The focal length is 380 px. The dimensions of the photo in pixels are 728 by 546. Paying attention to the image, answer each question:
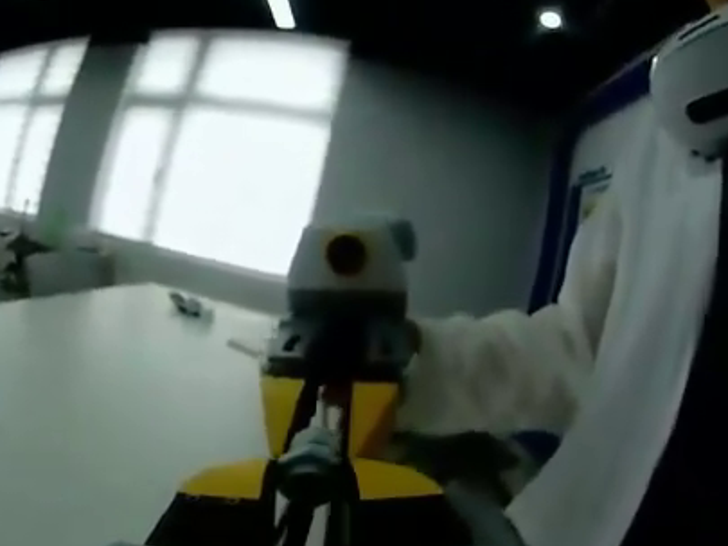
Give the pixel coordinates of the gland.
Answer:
(306, 467)

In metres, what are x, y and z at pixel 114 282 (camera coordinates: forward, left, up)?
(2.371, 1.829, -0.059)

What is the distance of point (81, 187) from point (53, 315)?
190.0cm

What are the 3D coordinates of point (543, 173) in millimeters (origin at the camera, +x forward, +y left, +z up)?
(2389, -1270, 692)

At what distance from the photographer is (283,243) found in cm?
241.2

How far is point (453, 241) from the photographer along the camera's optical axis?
2.381 meters

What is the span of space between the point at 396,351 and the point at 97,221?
289.9cm

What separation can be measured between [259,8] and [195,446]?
286.2 cm

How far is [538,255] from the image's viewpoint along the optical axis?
2.412 meters

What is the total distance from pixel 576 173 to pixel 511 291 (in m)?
0.902

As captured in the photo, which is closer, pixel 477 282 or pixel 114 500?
pixel 114 500

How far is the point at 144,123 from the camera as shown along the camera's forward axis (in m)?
2.296

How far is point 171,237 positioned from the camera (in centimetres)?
237.6

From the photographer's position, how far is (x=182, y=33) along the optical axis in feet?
7.398

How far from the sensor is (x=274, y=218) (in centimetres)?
239.7

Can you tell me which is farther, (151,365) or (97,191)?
(97,191)

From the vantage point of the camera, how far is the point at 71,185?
2255 millimetres

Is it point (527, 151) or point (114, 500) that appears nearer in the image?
point (114, 500)
